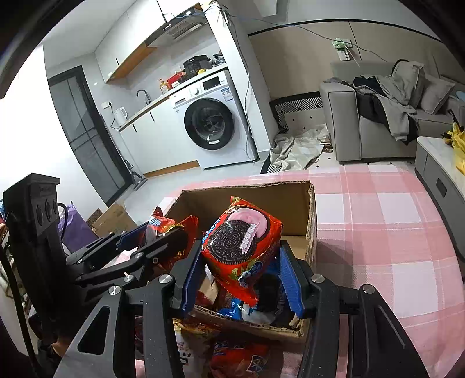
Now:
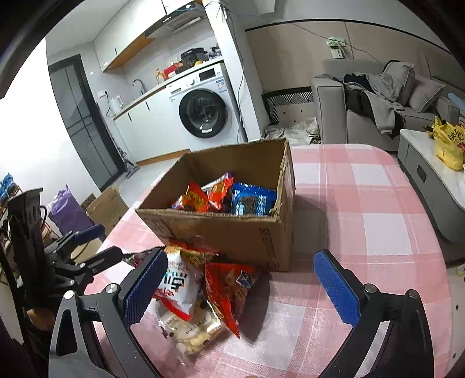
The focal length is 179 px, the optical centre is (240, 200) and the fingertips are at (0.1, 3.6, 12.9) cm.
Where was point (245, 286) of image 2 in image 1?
[256, 371]
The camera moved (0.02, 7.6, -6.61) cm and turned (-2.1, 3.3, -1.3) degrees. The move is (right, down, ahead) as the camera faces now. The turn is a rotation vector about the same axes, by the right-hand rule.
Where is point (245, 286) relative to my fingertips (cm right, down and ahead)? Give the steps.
In image 1: (256, 371)
Lens distortion: too large to triangulate
Estimated depth: about 19.9 cm
Right of the camera: about 0.6 cm
Down from the camera: about 10.4 cm
From the fingertips = (right, down, depth) - fingertips = (0.6, 10.4, 19.9) - (0.1, 3.6, 12.9) = (0.5, 6.8, 7.0) cm
If I closed now, would that point be between the fingertips? no
